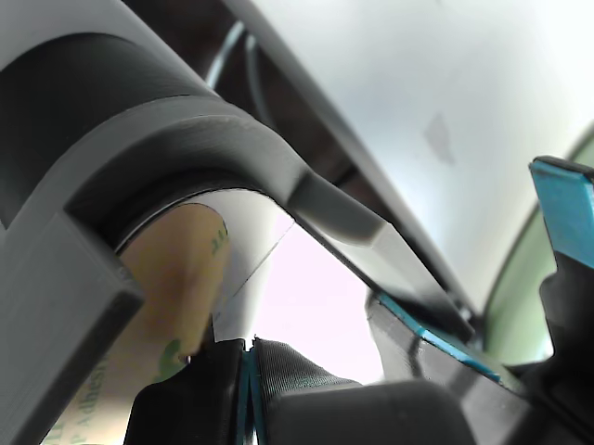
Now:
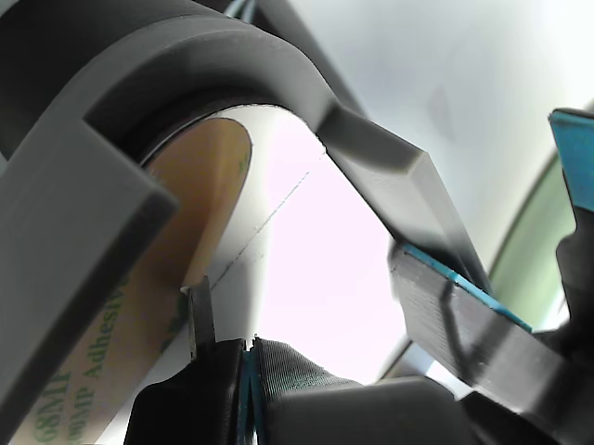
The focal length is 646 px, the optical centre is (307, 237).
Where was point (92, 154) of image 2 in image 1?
[70, 247]
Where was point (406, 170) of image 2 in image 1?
[370, 241]
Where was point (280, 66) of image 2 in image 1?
[250, 145]
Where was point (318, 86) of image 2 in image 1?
[288, 159]
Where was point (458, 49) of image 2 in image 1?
[457, 75]
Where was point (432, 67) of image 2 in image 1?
[430, 94]
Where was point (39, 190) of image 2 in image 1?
[26, 275]
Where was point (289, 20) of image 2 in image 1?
[284, 55]
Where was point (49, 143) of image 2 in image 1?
[34, 230]
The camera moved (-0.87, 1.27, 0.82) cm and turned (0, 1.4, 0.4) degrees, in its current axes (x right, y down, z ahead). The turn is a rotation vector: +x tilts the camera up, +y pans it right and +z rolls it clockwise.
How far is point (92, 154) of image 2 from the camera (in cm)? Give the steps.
In image 1: (70, 247)
Lens distortion: too large to triangulate
Depth ≈ 8.0 cm
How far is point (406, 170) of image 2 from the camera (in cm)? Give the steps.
In image 1: (370, 241)
Lens distortion: small
Without the rotation = (370, 241) rotated by (0, -1.4, -0.4) degrees = (354, 241)
Shift in y = 241 − 170 = 71 px
Pixels from centre = 241 − 237 = 4 px
Depth = (focal length × move down − pixels from centre × move ahead) ÷ shift = (646 × 1.27 − 4 × 0.82) ÷ 71 = (820.42 − 3.28) ÷ 71 = 817.14 ÷ 71 = 11.5 cm
